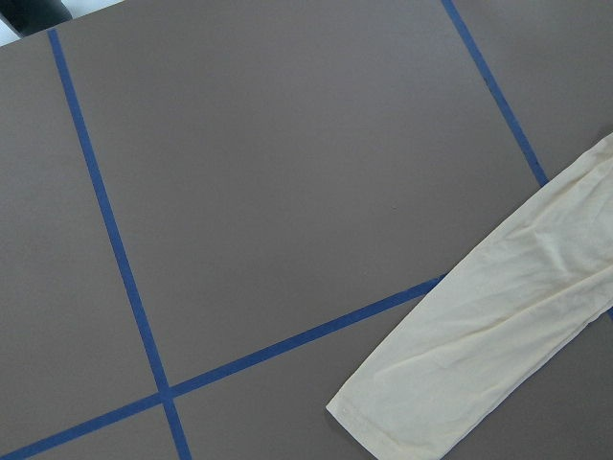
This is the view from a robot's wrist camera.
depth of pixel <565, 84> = 448 millimetres.
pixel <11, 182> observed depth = 439 millimetres.
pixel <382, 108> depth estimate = 447 millimetres.
